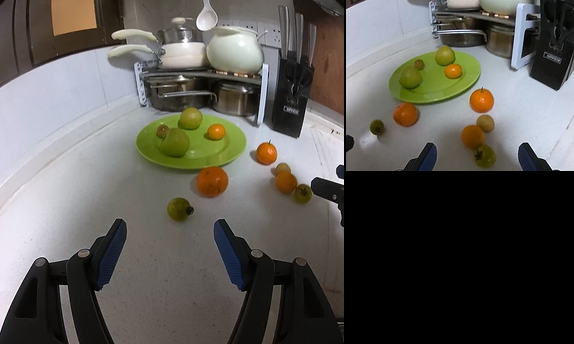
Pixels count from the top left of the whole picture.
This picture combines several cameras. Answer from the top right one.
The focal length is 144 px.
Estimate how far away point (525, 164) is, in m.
0.093
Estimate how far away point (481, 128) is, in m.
0.207
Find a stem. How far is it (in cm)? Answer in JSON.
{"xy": [482, 90], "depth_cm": 23.1}
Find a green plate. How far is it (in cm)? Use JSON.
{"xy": [466, 82], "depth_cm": 28.1}
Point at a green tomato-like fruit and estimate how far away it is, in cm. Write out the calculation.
Location: (485, 156)
Edges: (475, 162), (494, 151)
Size in pixels = sqrt((494 - 475)**2 + (162 - 151)**2) = 22 px
Physical size ~ 2.6 cm
Depth = focal length * physical size / size in pixels = 144 * 2.6 / 22 = 17.0 cm
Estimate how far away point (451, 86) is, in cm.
29.2
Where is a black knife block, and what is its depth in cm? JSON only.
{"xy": [557, 47], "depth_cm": 24.9}
